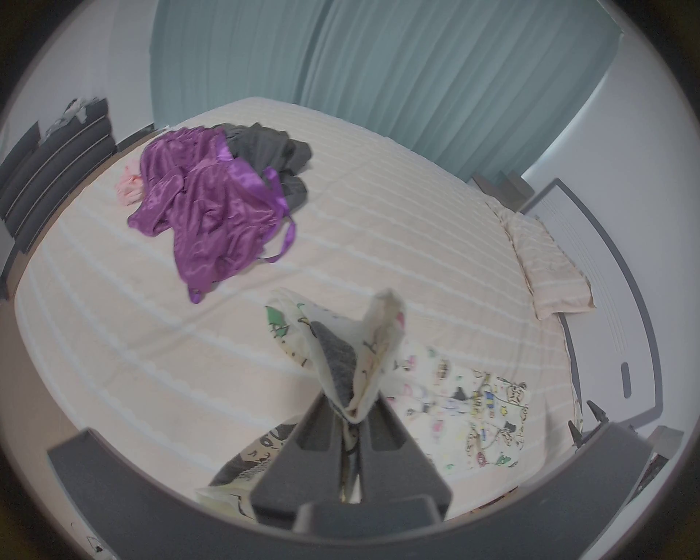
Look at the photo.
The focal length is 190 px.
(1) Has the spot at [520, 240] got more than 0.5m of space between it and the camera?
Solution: yes
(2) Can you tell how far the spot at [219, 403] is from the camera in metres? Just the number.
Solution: 0.178
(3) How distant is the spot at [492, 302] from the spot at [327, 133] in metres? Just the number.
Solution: 0.882
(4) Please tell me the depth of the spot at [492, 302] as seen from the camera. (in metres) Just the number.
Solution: 0.454
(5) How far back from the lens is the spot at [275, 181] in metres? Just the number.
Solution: 0.321
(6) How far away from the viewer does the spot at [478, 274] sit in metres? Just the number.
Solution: 0.494
